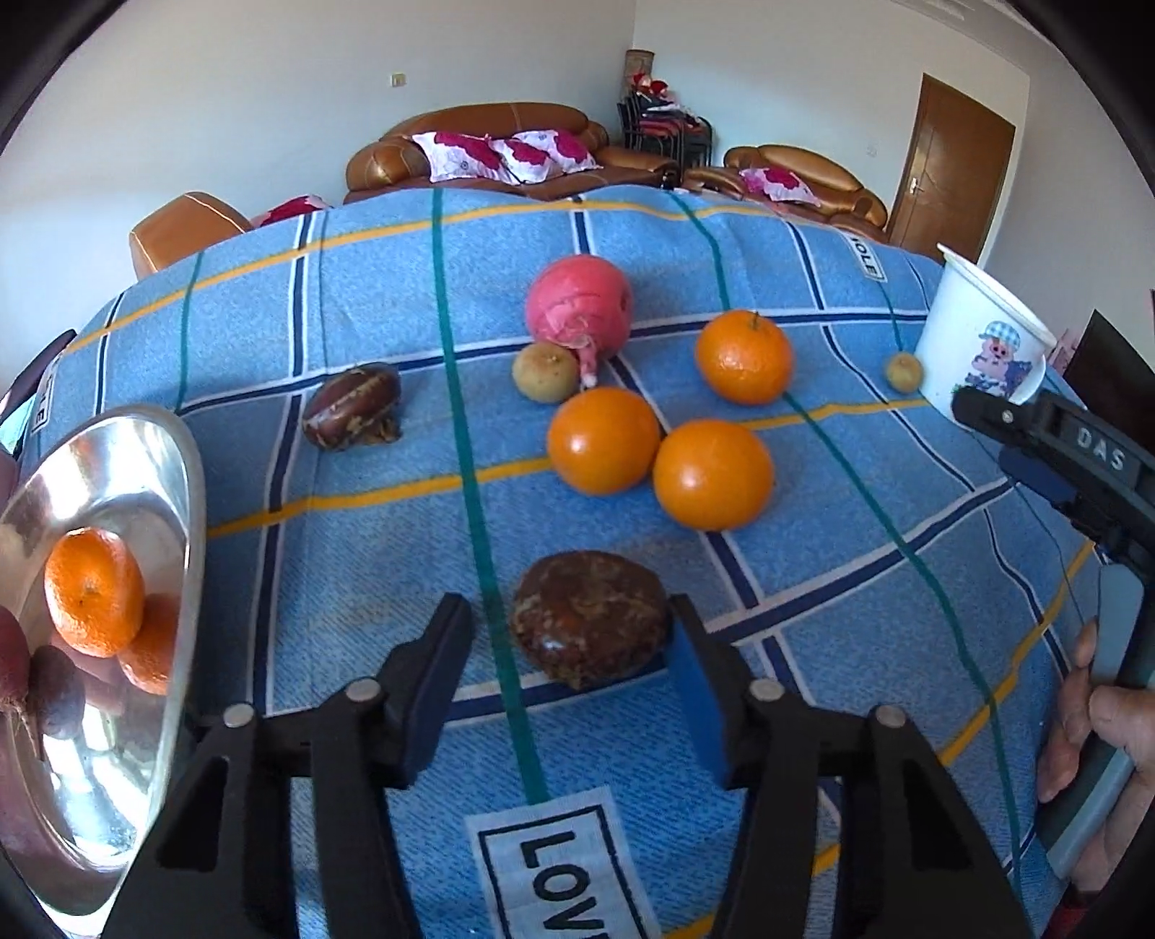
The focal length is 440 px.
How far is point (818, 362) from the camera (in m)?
0.224
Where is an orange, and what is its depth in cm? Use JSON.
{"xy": [603, 438], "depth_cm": 13.6}
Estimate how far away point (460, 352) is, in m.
0.205
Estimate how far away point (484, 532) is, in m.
0.144
